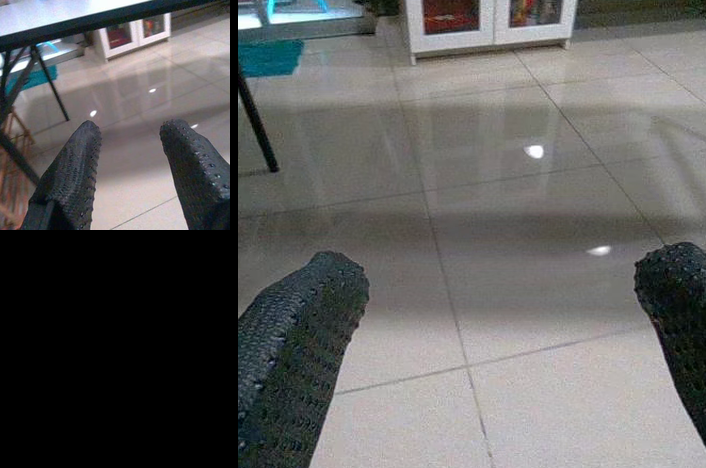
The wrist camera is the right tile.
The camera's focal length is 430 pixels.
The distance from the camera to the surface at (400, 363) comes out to 79.3 cm.
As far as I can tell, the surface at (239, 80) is 101.7 cm from the camera.
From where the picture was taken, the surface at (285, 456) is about 6.5 cm away.
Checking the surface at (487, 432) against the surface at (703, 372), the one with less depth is the surface at (703, 372).
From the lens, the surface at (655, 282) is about 9.3 cm away.
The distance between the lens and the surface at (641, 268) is 10.0 cm.
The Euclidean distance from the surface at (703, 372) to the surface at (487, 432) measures 69.6 cm.
